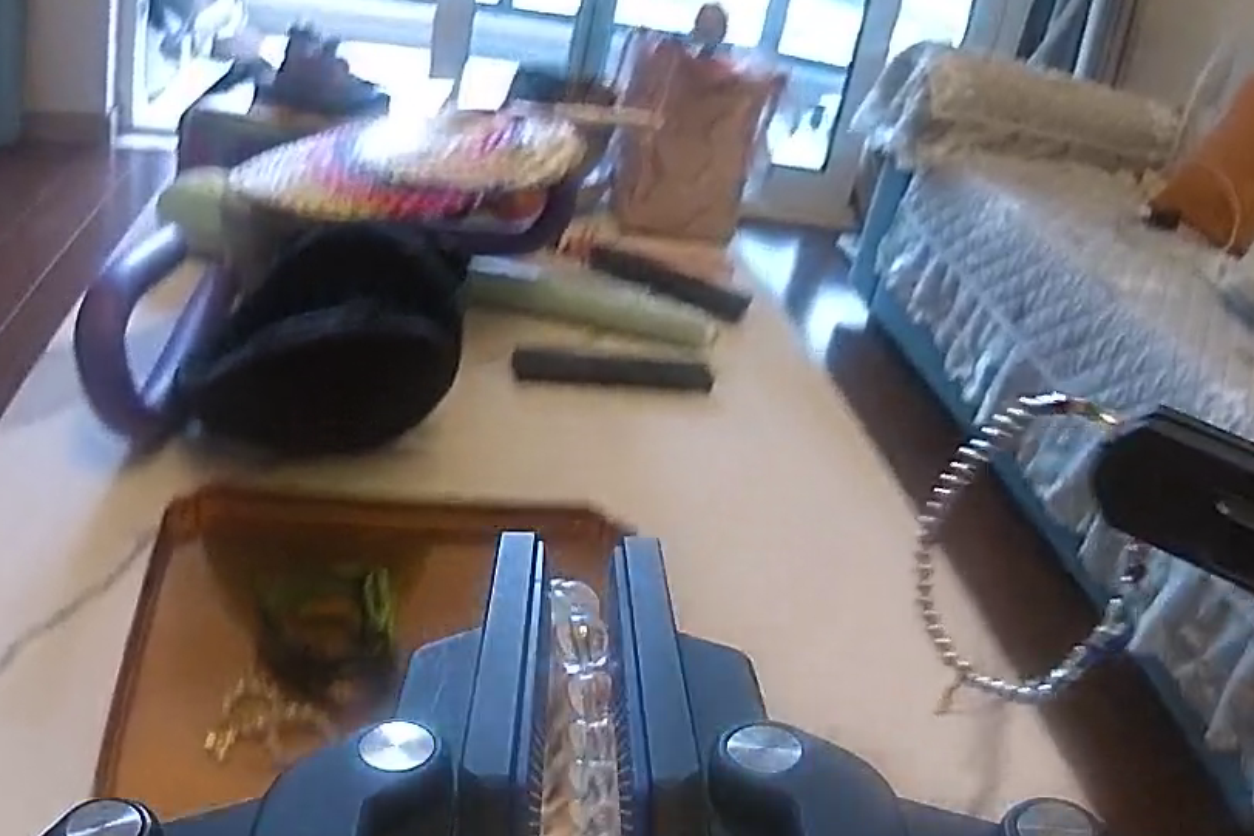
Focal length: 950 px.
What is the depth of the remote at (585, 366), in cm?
70.7
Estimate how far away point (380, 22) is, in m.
3.378
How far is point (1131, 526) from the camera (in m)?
0.132
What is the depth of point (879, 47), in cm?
229.4
